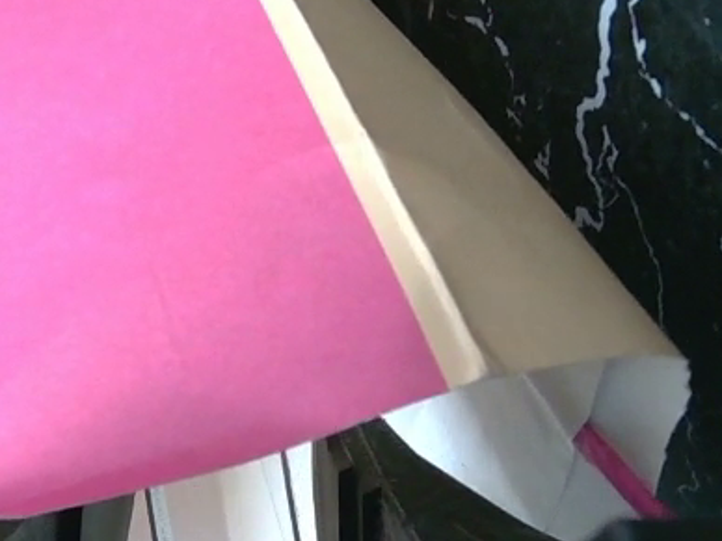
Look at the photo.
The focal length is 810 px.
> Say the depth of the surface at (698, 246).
roughly 4.6 in
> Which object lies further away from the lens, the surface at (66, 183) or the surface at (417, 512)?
the surface at (66, 183)
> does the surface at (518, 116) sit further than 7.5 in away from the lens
no
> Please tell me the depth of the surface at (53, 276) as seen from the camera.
roughly 4.1 in
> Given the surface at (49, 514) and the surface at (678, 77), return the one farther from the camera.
the surface at (678, 77)
